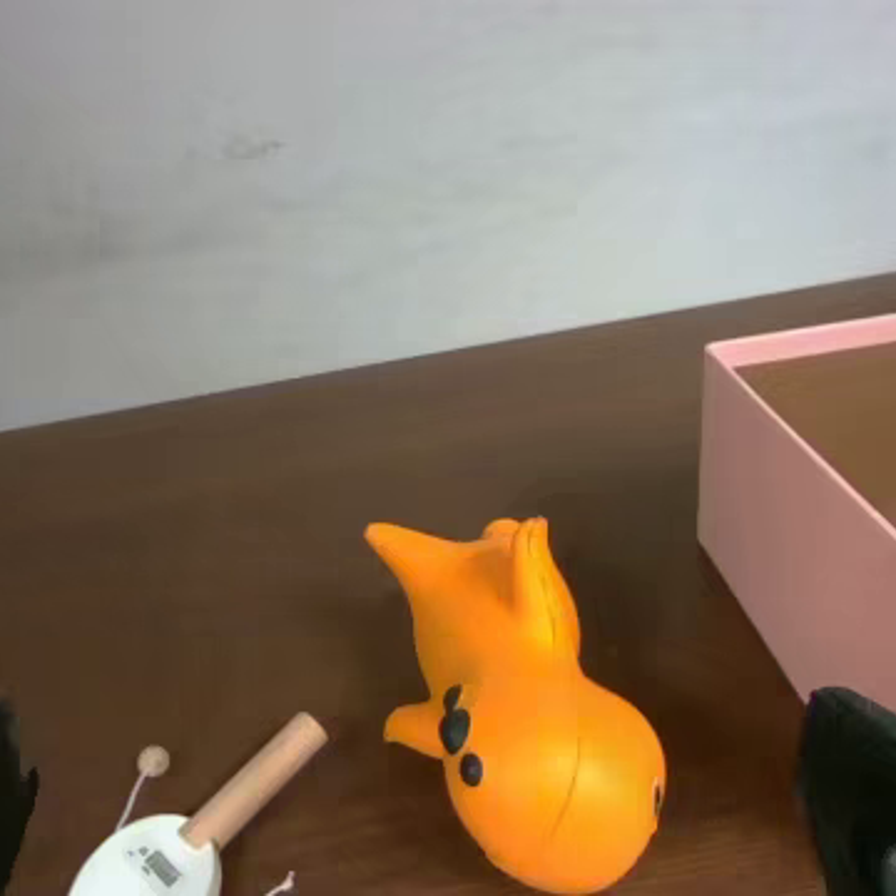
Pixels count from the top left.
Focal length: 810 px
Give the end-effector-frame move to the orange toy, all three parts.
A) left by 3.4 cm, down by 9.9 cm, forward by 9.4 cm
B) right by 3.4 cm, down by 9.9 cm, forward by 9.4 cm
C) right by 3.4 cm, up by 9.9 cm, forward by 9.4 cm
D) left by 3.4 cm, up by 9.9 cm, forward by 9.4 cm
B)

